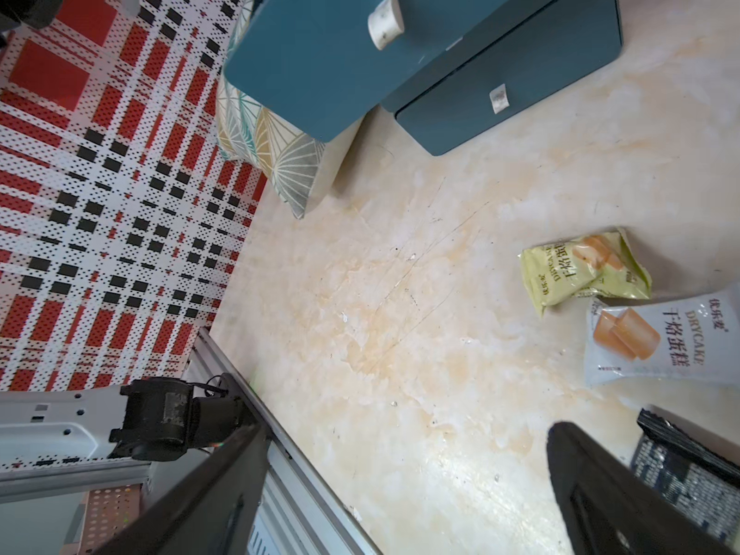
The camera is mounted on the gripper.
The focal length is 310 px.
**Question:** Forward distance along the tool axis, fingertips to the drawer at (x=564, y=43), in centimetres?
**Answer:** Roughly 23.1 centimetres.

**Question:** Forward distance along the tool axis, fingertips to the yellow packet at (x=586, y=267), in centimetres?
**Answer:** Roughly 12.4 centimetres.

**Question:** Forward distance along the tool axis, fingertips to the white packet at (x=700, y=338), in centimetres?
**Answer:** Roughly 7.5 centimetres.

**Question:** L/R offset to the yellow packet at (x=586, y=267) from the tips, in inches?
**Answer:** Best guess: 4.7 inches to the right.

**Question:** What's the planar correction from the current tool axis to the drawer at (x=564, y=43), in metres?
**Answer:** Shift 0.125 metres to the right and 0.130 metres up.

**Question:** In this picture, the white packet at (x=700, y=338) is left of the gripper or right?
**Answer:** I'd say right.

